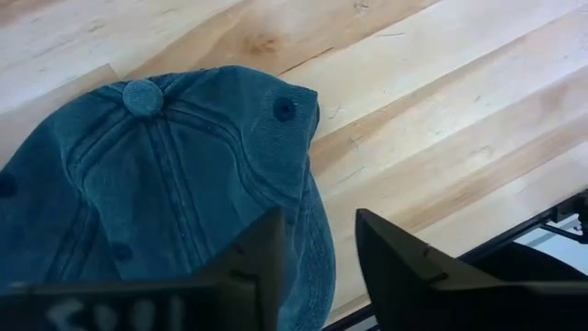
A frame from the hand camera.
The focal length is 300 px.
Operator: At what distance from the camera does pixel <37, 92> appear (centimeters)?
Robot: roughly 16.1 cm
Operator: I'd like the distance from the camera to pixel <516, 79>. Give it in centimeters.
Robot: roughly 24.8 cm
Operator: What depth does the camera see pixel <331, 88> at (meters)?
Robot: roughly 0.208 m
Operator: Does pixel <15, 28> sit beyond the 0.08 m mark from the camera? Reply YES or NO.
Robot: YES
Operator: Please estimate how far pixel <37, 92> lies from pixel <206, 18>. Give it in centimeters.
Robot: roughly 10.1 cm
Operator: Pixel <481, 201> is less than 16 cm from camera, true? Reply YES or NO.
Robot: NO
